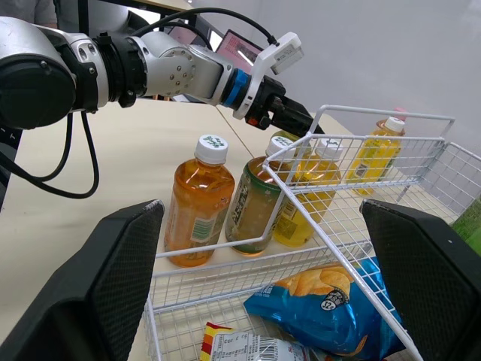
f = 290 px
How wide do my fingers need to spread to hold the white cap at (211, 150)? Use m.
It's about 0.029 m across.
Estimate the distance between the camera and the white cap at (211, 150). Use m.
The depth is 0.264 m.
